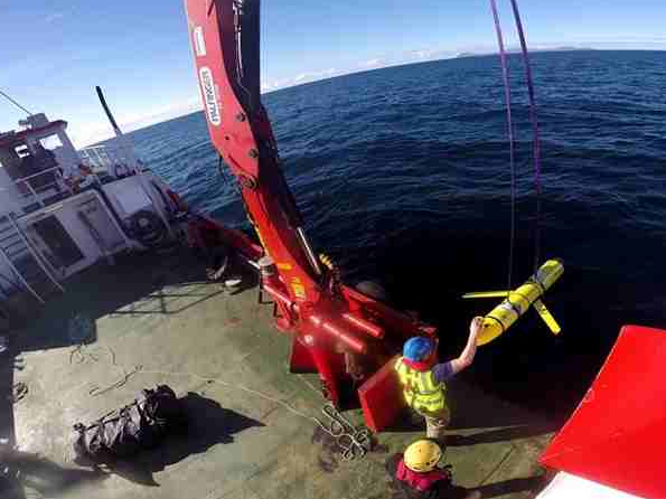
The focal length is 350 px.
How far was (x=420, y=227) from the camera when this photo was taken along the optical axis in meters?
14.2

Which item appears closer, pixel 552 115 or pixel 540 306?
pixel 540 306

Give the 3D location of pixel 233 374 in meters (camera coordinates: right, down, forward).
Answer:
(-2.10, 2.63, 7.37)

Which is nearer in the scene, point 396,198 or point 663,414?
point 663,414

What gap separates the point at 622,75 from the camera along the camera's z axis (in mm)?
49533

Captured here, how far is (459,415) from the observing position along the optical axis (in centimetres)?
578

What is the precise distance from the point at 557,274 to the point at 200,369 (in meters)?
7.55

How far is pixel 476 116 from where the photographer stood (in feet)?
102

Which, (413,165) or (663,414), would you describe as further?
(413,165)

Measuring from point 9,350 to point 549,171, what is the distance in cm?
2228

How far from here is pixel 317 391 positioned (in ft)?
21.8

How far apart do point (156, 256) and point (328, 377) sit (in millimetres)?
9678

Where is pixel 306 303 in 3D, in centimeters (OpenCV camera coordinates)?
(-43, 87, 559)

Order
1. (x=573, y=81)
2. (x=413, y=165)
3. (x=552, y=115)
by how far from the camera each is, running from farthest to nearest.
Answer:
(x=573, y=81)
(x=552, y=115)
(x=413, y=165)

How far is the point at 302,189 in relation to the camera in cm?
2133

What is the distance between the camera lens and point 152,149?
225ft

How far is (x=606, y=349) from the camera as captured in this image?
8063 mm

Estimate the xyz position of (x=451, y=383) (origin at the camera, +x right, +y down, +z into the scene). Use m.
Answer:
(2.16, 2.44, 6.43)

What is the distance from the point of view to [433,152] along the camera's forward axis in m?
23.0

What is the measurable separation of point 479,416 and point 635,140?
2262 cm

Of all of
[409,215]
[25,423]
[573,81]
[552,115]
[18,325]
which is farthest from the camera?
[573,81]

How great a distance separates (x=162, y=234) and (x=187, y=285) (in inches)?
160

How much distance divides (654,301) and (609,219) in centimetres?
462
